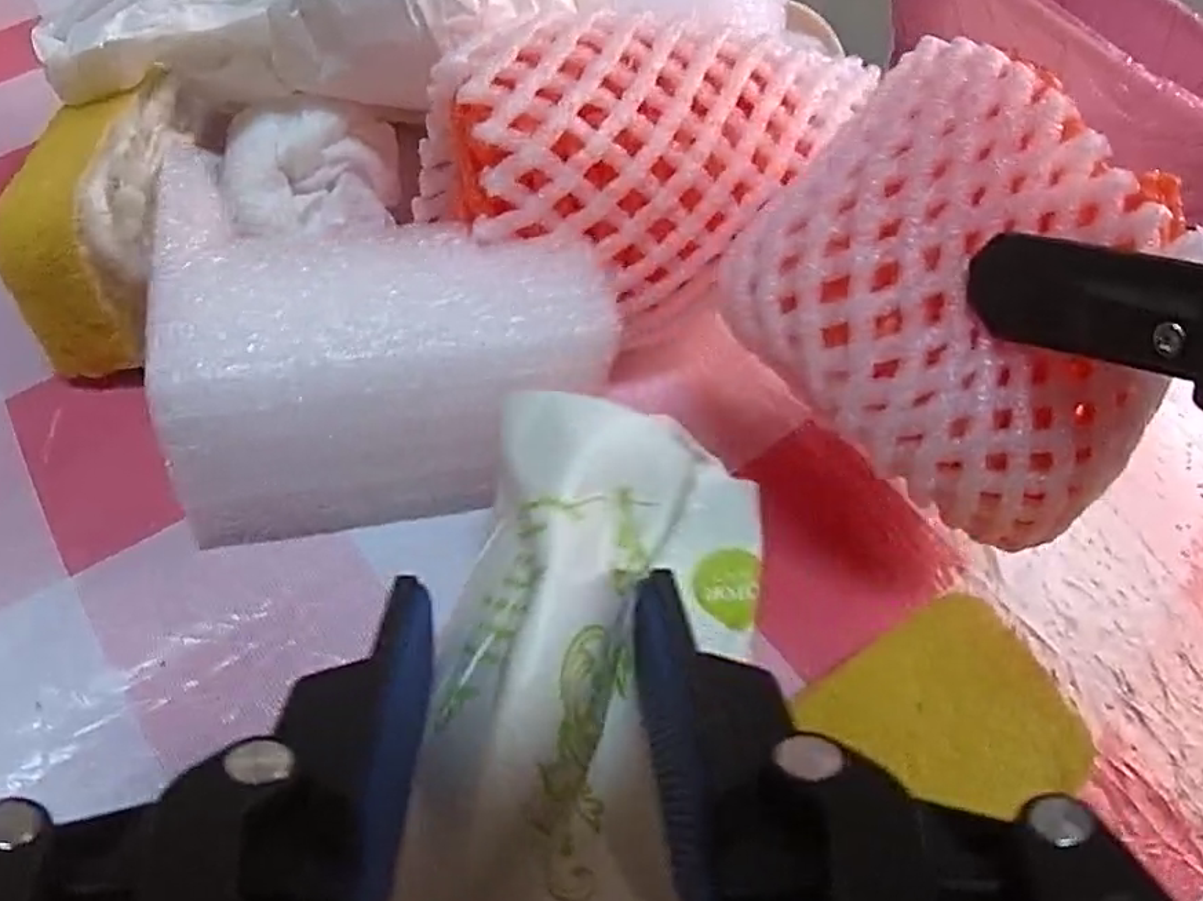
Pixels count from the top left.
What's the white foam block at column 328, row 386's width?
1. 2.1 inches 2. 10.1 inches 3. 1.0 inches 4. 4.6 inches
1
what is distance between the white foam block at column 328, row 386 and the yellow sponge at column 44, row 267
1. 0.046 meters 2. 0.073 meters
2
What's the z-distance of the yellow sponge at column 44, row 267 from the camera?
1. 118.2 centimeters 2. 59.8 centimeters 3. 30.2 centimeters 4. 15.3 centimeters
4
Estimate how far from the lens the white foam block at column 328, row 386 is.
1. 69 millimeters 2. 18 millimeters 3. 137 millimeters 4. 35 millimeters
3
